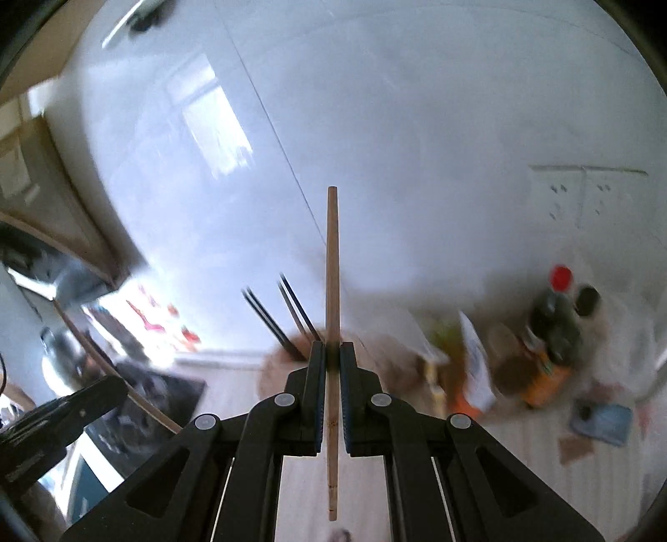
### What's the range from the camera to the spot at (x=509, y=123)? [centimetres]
The depth is 15.1 centimetres.

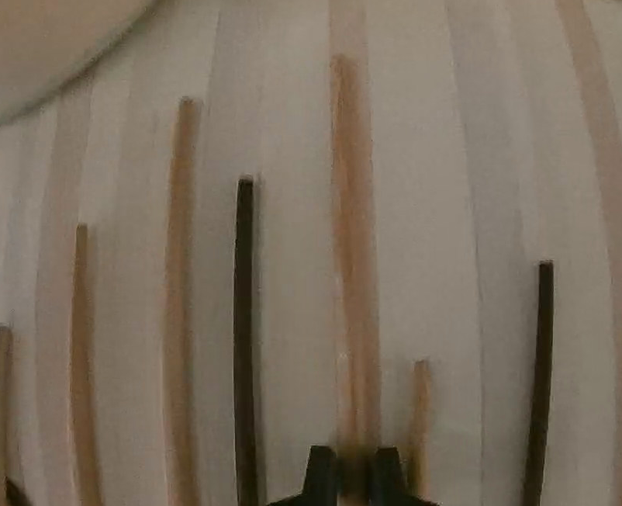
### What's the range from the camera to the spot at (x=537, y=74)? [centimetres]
The depth is 12.5 centimetres.

